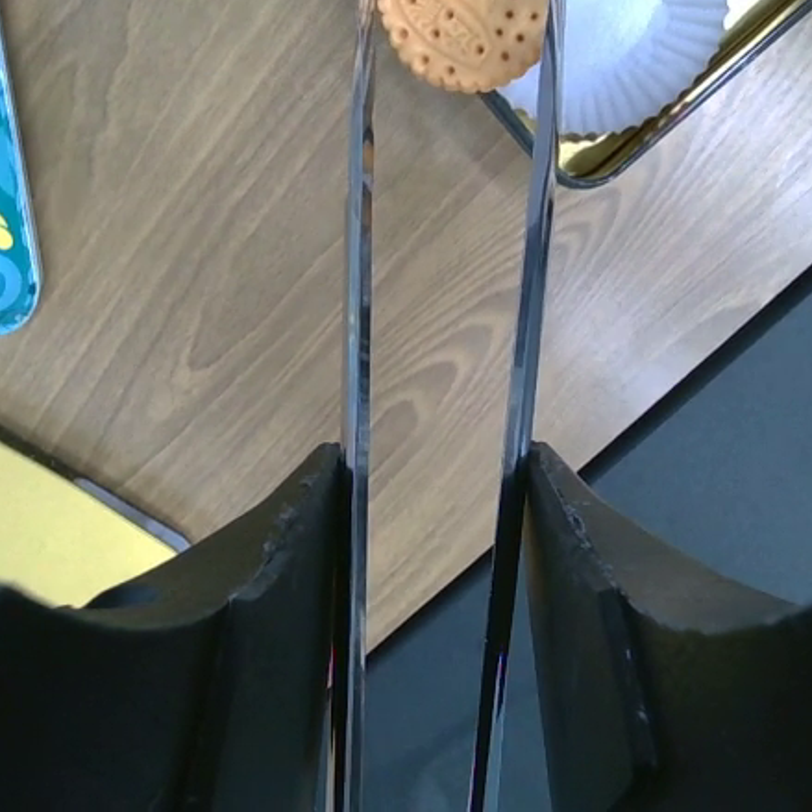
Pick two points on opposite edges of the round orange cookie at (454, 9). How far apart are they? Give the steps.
Actual size ≈ 4.2 cm
Edge pixels: (378, 9), (546, 9)
Size in pixels = 546 - 378 = 168 px
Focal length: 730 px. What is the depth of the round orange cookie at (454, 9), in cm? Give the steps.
Depth = focal length × actual size / size in pixels = 730 × 4.2 / 168 = 18.2 cm
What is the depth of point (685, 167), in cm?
25.3
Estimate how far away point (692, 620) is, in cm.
6.2
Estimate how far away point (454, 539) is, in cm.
30.2
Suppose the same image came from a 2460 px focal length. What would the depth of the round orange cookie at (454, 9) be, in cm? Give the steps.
Depth = focal length × actual size / size in pixels = 2460 × 4.2 / 168 = 61.5 cm
